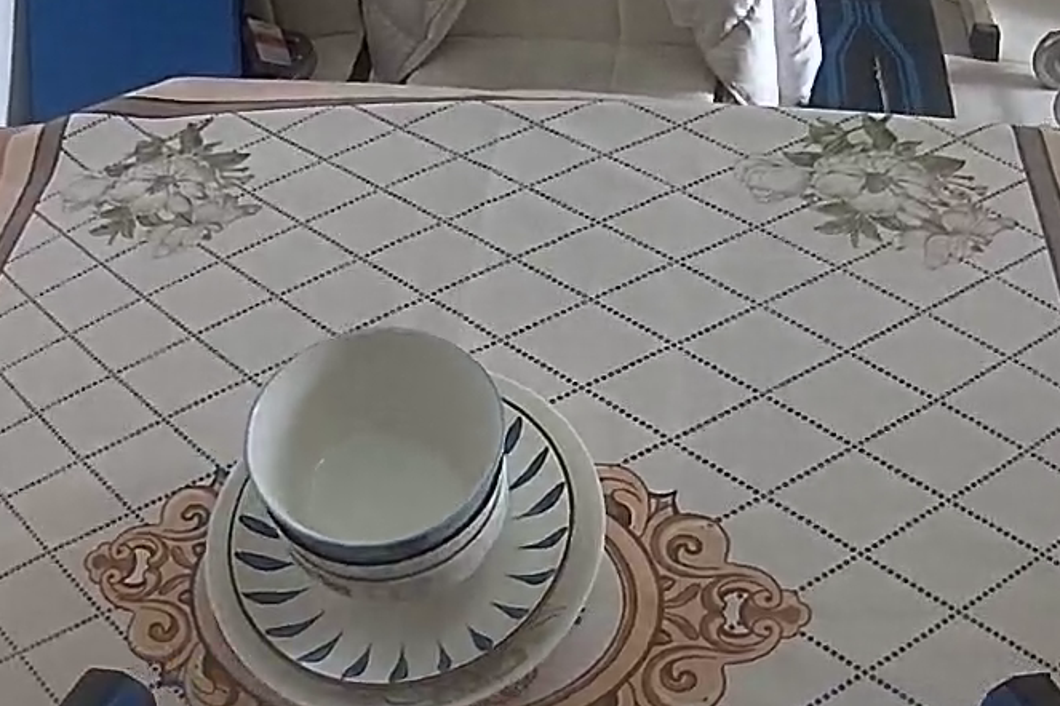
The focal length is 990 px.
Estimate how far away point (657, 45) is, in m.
1.219
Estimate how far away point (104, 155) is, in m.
0.756
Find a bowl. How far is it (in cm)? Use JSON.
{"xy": [371, 456], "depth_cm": 43.3}
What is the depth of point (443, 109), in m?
0.738
